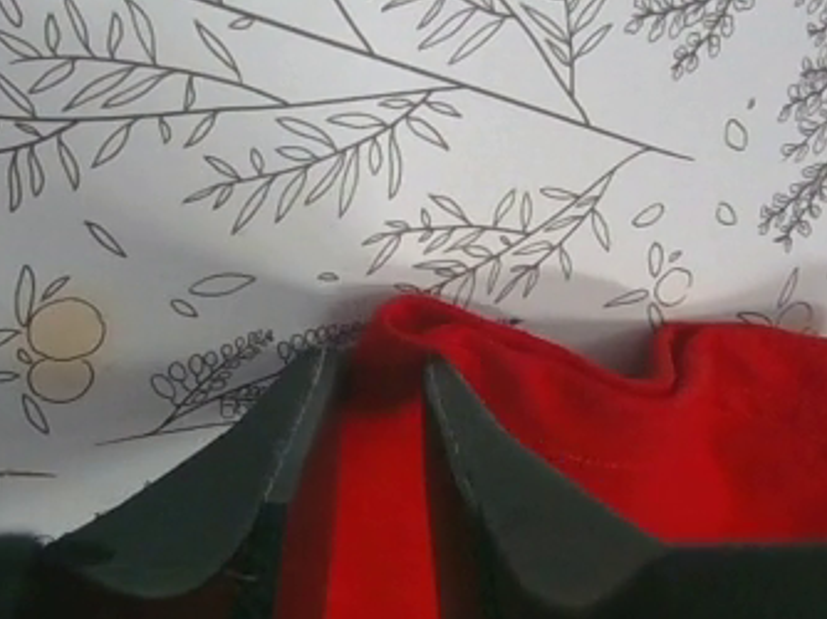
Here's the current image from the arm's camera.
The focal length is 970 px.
the red sleeve at (773, 422) sideways correction: right 78 millimetres
the red sleeve at (773, 422) depth value: 188 millimetres
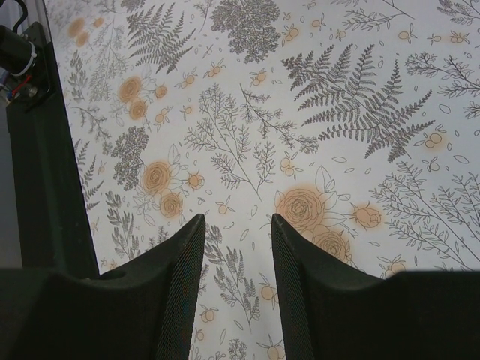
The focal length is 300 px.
the dark strip at (44, 165) sideways correction: left 288 millimetres
the dark strip at (44, 165) depth value: 430 millimetres
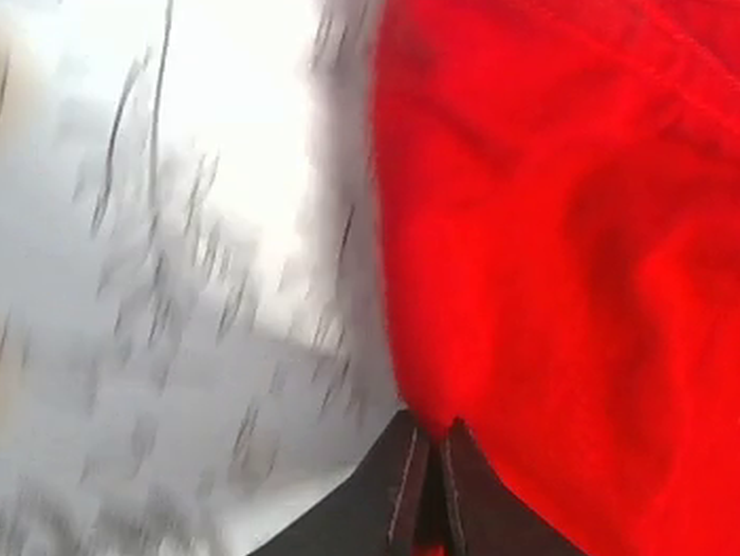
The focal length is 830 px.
the red t-shirt at (664, 242) sideways correction: right 44 millimetres
the red t-shirt at (664, 242) depth value: 157 millimetres
